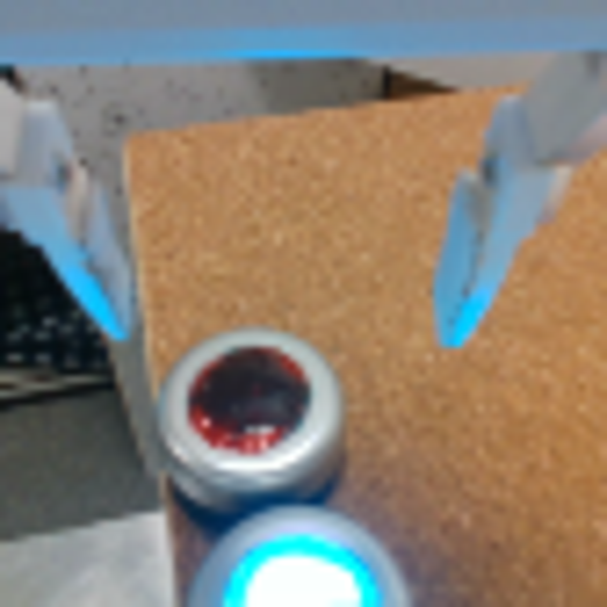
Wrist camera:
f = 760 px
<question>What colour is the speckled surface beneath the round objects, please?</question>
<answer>Brown</answer>
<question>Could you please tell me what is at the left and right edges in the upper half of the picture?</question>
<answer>They are the two fingers of a gripper.</answer>
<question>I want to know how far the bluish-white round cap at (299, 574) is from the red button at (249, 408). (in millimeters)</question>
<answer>57</answer>
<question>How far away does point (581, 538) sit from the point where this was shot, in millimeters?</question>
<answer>273</answer>
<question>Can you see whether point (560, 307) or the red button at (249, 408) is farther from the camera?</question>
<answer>point (560, 307)</answer>
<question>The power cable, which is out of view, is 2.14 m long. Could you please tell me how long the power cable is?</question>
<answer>2.14 m</answer>
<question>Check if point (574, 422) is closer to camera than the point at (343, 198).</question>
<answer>yes</answer>
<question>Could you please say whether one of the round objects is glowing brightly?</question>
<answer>Yes, one is.</answer>
